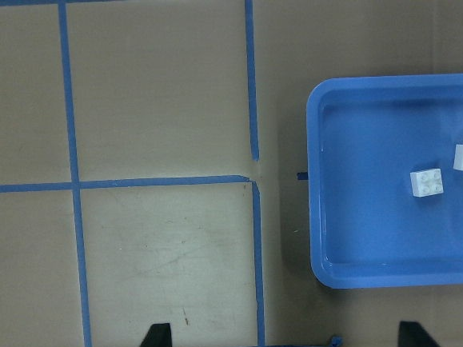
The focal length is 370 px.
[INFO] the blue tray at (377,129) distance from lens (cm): 49.1
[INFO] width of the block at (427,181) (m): 0.036
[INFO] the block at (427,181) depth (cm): 47.5
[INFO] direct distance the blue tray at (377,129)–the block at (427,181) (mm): 92
